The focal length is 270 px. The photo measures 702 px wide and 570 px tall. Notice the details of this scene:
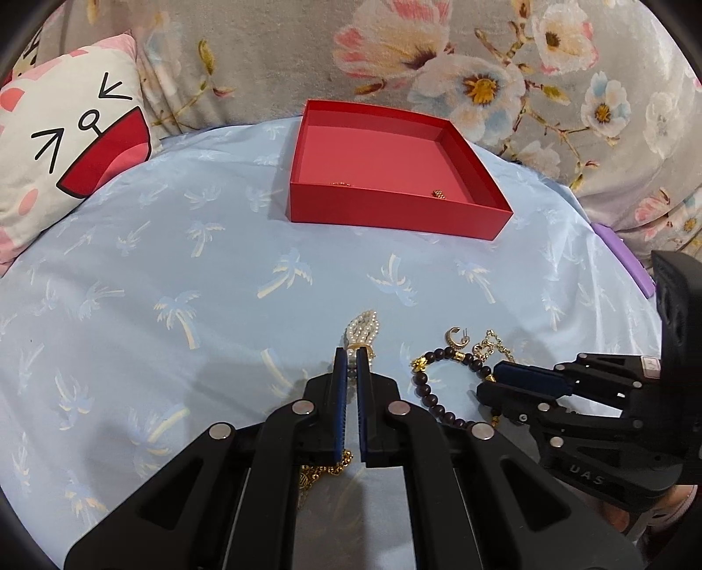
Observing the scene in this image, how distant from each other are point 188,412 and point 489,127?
23.46 inches

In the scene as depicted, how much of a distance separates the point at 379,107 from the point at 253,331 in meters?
0.39

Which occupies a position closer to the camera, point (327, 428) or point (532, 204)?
point (327, 428)

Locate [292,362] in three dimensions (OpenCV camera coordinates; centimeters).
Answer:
(-3.5, 4.7, 15.6)

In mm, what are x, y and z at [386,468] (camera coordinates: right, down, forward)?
(19, 98, 118)

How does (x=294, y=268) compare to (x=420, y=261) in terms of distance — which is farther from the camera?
(x=420, y=261)

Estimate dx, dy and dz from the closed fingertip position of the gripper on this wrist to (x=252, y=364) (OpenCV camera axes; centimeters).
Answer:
(-5.9, 1.4, 2.0)

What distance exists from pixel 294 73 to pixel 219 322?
1.366 feet

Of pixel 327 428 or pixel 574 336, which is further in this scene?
pixel 574 336

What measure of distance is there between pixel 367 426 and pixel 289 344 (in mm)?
102

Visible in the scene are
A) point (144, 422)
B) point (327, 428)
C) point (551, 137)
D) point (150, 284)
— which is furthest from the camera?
point (551, 137)

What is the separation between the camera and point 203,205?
0.848 ft

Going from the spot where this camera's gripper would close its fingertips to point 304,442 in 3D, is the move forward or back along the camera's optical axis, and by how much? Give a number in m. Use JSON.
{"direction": "back", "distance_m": 0.063}

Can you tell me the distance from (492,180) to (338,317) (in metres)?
0.26

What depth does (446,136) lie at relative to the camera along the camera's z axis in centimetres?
39.1

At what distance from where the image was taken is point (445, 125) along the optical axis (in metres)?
0.39

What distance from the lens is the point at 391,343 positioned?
0.18 meters

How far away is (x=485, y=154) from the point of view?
411mm

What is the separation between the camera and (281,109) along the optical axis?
39.8cm

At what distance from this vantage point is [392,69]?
334mm

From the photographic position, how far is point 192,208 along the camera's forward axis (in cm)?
25.4

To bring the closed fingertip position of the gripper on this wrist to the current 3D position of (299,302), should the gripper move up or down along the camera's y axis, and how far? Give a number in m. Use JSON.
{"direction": "up", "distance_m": 0.022}

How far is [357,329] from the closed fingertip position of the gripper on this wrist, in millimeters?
39

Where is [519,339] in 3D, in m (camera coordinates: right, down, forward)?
(0.143, 0.046, 0.194)

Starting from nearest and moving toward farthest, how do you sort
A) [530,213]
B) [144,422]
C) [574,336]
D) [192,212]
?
[144,422]
[574,336]
[192,212]
[530,213]

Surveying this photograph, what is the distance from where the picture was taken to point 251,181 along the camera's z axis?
0.29 meters

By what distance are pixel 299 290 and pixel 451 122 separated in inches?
17.11
